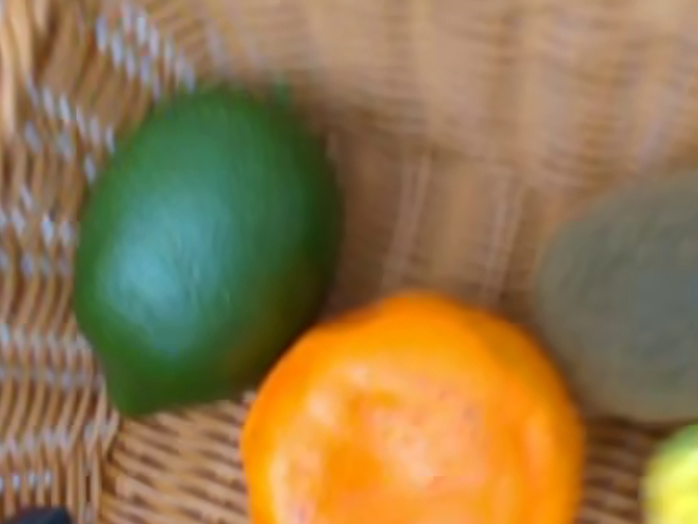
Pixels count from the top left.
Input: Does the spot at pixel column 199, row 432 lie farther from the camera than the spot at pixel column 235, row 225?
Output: yes
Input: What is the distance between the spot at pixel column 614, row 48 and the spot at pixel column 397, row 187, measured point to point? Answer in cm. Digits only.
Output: 8.9
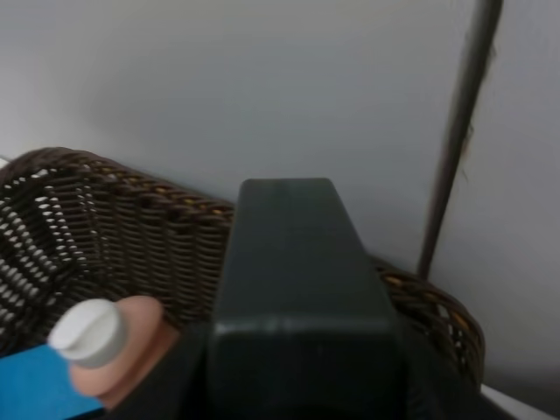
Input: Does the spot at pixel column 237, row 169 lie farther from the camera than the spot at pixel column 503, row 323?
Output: yes
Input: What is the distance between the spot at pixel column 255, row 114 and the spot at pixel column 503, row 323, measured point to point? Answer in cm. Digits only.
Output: 20.1
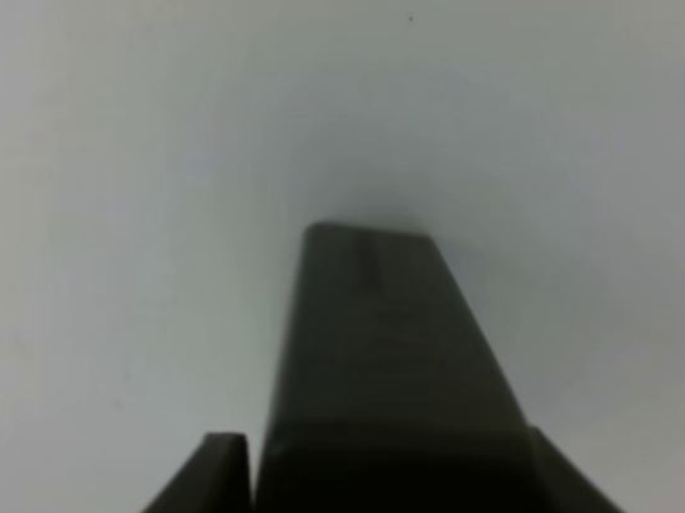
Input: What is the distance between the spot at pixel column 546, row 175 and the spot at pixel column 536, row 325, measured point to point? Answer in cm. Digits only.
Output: 4.2
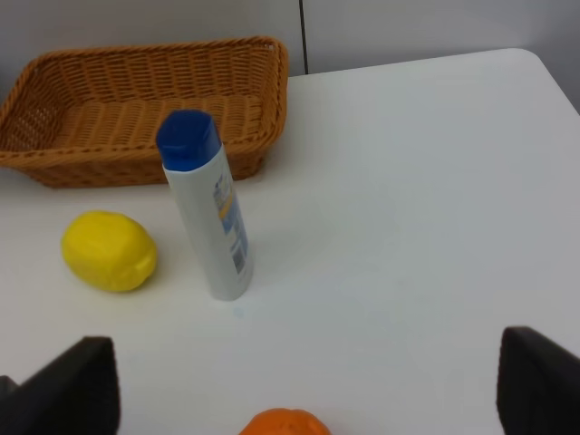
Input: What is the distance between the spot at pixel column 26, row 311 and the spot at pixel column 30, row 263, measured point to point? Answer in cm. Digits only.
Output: 5.4
